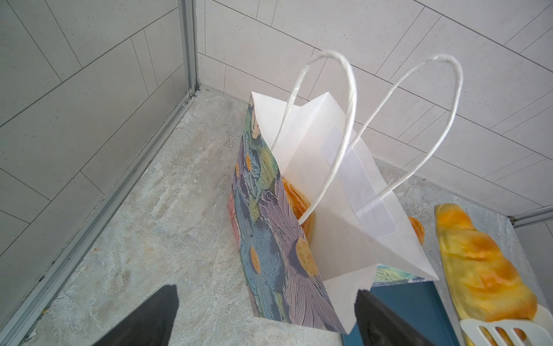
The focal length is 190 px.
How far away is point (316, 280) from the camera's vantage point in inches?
5.22

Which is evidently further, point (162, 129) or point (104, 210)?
point (162, 129)

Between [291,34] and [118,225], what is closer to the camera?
[118,225]

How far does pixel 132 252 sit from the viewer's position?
1.107ft

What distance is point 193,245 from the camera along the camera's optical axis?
368 mm

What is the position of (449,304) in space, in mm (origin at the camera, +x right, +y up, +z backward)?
(435, -268, -460)

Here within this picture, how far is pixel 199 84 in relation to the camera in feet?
1.94

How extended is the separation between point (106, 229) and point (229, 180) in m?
0.24

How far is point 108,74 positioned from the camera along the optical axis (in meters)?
0.33

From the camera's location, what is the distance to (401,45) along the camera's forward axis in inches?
16.92

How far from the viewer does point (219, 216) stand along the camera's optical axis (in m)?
0.41

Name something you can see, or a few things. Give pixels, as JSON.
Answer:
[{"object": "handles", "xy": [352, 109]}]

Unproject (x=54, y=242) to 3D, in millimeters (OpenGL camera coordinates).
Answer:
(-360, -92, -327)

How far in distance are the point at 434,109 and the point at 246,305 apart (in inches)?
25.18

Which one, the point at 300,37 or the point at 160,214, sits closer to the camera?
the point at 160,214

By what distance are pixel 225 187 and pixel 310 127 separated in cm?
23.6

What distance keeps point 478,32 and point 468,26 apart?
2.5cm

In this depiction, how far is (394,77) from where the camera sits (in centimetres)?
47.7
